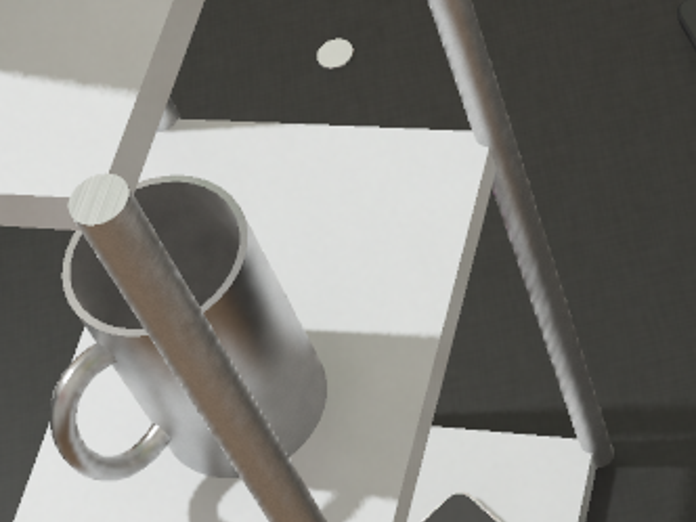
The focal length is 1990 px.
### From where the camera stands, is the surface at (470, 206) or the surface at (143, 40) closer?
The surface at (143, 40) sits closer.

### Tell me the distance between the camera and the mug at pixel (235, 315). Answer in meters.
Maybe 0.729 meters.

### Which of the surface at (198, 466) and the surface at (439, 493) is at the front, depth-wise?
The surface at (198, 466) is closer.

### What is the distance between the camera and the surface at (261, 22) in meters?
About 1.354 meters from the camera.

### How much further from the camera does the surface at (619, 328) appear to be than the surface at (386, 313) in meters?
Roughly 0.314 meters farther from the camera.

